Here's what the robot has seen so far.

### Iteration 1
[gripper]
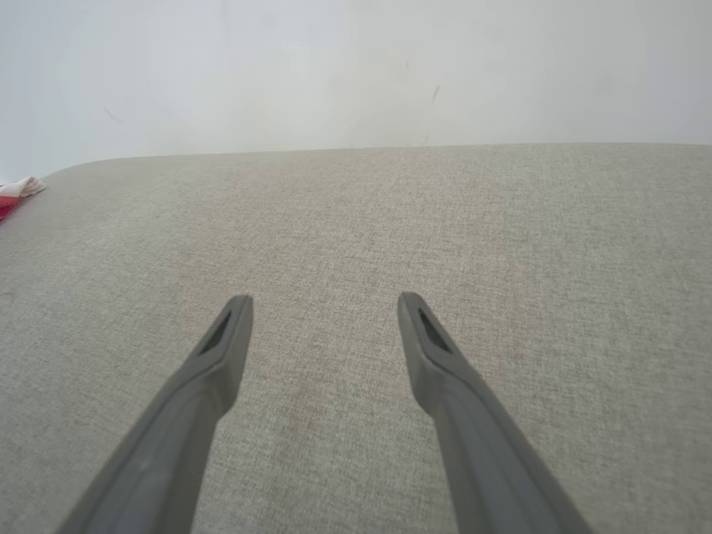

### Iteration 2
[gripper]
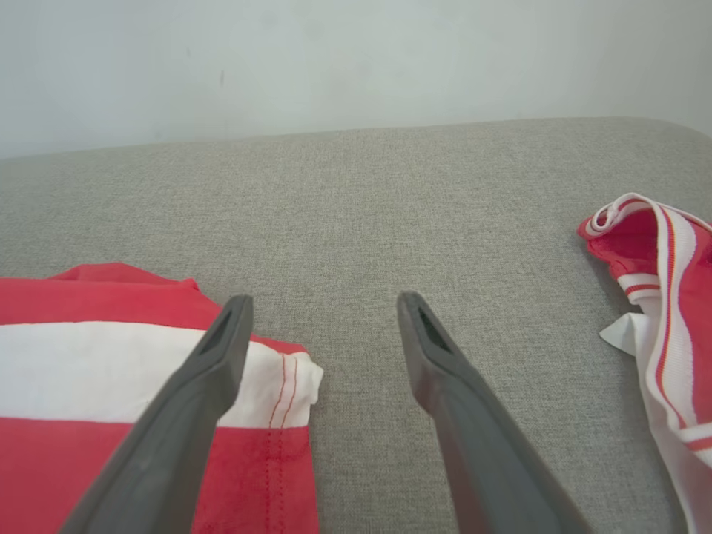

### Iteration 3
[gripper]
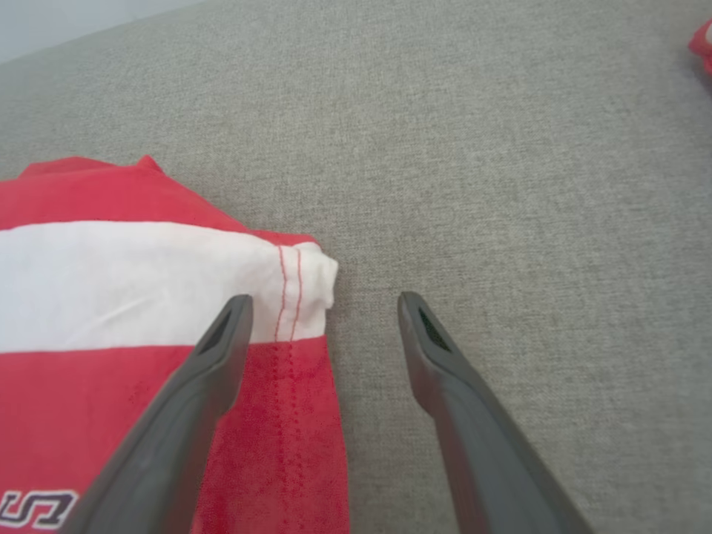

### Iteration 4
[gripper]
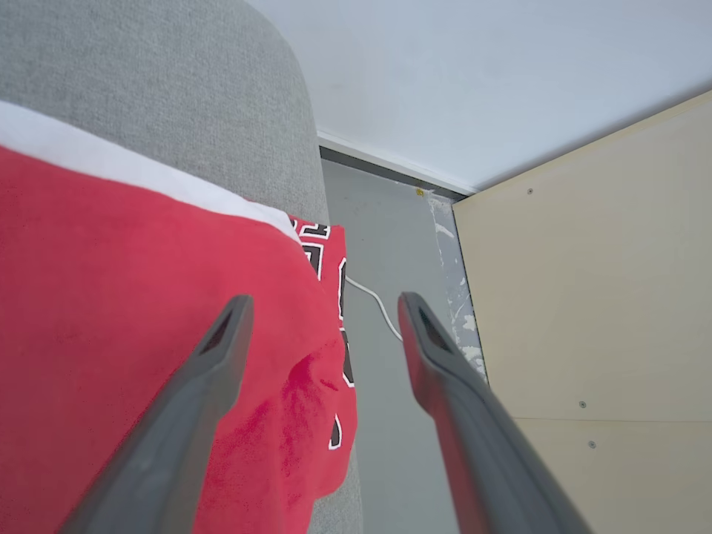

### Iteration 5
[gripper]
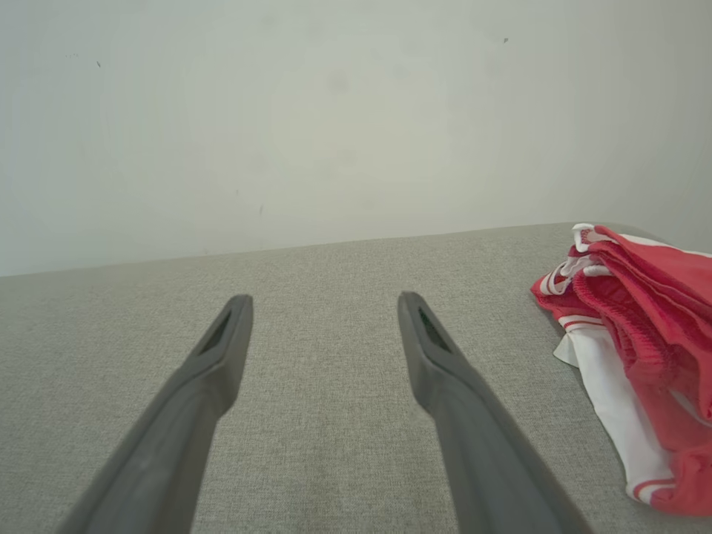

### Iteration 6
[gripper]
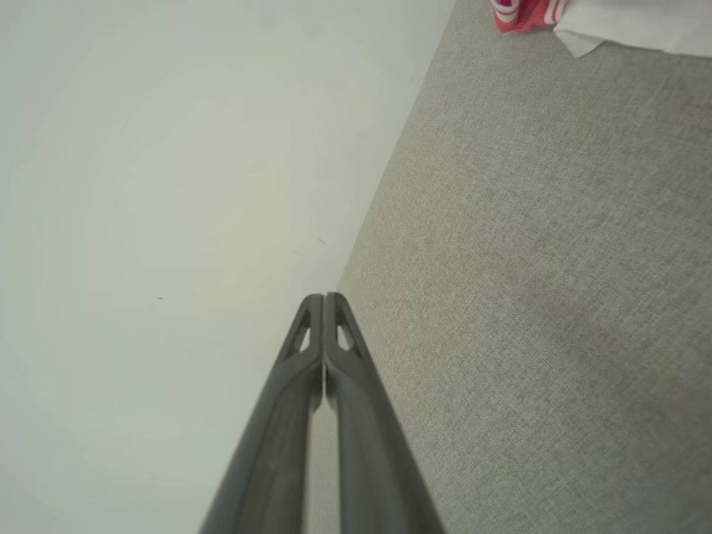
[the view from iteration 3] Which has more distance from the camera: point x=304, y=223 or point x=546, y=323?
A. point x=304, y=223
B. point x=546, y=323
A.
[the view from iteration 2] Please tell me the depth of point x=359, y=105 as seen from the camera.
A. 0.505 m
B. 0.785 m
A.
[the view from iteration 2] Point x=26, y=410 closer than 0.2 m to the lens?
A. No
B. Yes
B.
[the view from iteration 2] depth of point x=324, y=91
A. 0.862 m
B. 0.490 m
B.
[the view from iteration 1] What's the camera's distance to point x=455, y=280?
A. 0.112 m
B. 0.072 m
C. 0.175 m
C.
